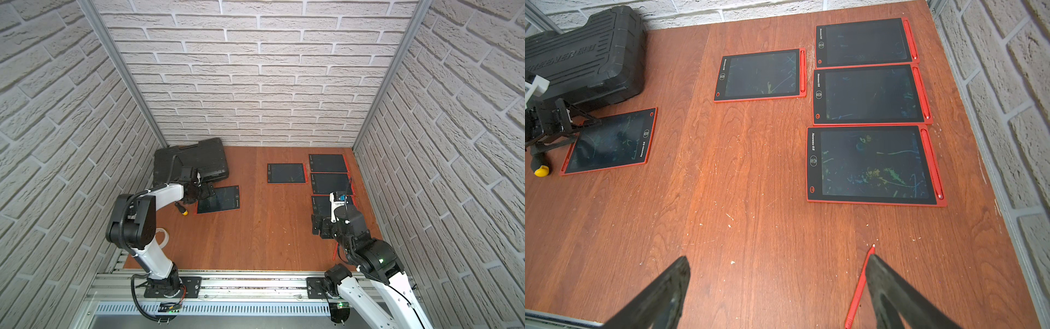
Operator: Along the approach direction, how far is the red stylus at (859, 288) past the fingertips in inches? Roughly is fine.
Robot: 4 in
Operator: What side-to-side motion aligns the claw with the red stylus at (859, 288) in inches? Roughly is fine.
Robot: 5 in to the right
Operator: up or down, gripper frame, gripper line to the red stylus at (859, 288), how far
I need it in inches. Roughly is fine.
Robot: 7 in down
